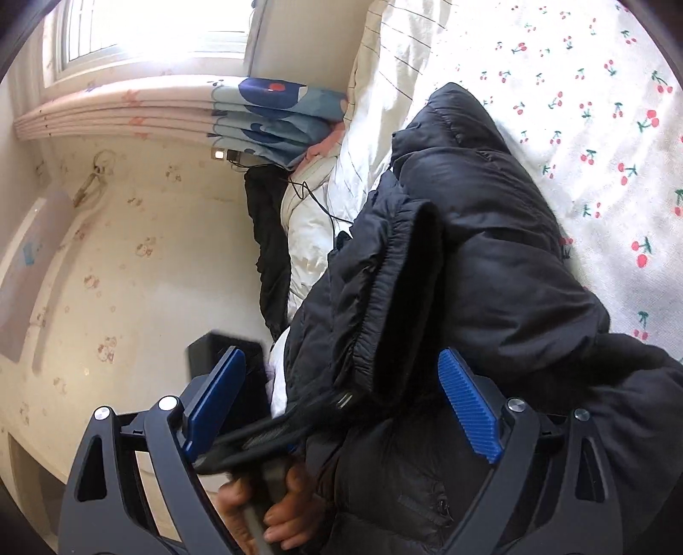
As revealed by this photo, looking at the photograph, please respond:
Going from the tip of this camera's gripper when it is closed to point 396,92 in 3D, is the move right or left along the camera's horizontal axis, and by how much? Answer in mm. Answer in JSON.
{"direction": "right", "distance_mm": 117}

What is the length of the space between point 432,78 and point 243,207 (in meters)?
1.239

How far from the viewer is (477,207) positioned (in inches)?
5.22

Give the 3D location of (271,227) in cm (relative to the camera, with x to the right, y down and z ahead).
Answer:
(-25.6, -19.8, 97.8)

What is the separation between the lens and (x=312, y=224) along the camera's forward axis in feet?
2.664

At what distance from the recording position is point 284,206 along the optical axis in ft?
3.011

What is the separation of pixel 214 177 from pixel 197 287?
1.922 feet

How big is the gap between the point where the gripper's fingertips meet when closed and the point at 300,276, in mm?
740

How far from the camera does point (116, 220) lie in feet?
3.499

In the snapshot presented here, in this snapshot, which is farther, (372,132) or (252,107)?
(252,107)

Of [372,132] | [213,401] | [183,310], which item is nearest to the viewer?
[213,401]

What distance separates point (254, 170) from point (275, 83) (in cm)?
40.4

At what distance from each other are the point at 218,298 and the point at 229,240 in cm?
31.3

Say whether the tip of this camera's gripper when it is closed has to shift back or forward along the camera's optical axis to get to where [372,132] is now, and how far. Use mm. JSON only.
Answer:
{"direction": "forward", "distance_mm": 401}

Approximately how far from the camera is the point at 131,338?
862mm

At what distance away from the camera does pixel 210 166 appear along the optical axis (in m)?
1.143

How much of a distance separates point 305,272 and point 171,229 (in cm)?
86.5

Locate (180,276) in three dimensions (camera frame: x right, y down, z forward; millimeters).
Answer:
(-733, -12, 1067)

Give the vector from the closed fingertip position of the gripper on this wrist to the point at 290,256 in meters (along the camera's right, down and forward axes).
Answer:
(-0.164, -0.114, 0.766)

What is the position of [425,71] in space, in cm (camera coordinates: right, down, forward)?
(15.2, -36.0, 33.3)

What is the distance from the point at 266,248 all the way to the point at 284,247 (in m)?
0.073

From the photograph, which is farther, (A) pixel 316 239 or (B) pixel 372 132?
(A) pixel 316 239

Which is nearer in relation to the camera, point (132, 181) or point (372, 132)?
point (372, 132)

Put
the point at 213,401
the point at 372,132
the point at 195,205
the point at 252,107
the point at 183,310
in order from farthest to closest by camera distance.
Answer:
the point at 195,205, the point at 183,310, the point at 252,107, the point at 372,132, the point at 213,401

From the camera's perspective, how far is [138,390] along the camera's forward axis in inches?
30.57

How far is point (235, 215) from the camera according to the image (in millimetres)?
1309

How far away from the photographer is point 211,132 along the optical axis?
2.738 feet
